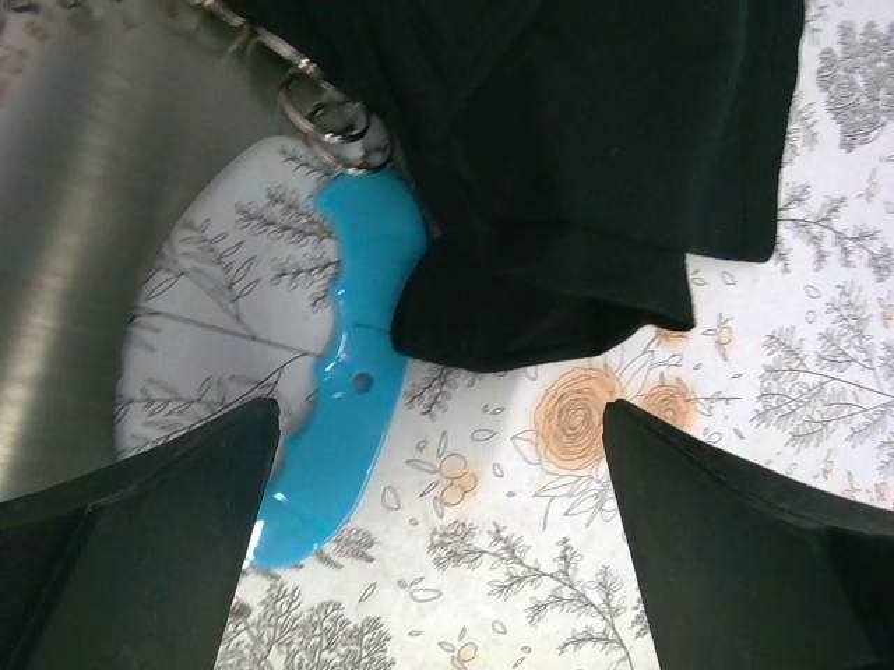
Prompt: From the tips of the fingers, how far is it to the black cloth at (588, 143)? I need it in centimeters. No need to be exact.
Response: Approx. 8cm.

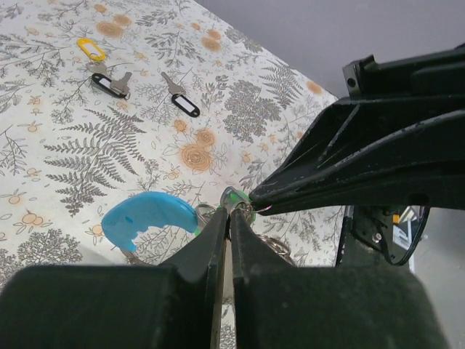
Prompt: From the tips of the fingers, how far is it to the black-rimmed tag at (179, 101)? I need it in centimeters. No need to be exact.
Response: Approx. 31cm.

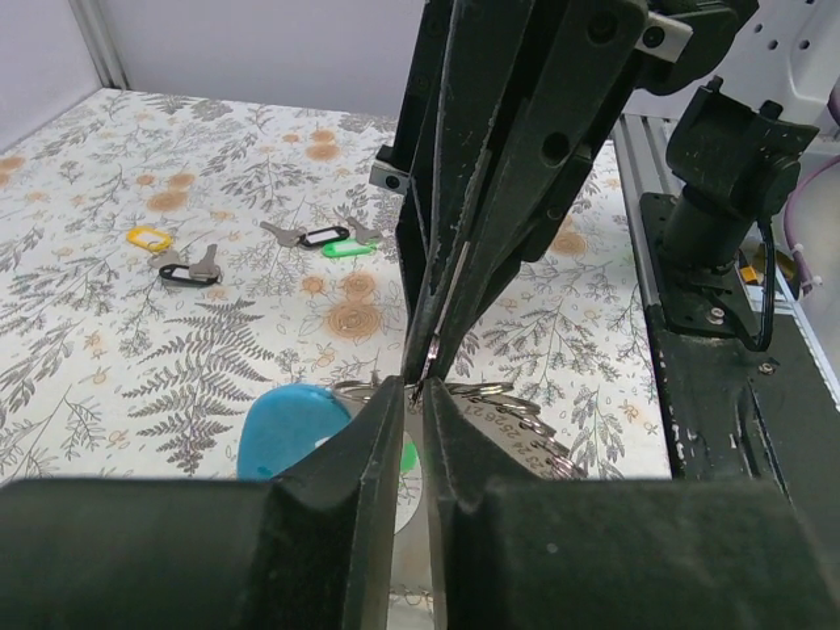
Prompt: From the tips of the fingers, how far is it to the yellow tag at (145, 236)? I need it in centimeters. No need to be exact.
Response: Approx. 42cm.

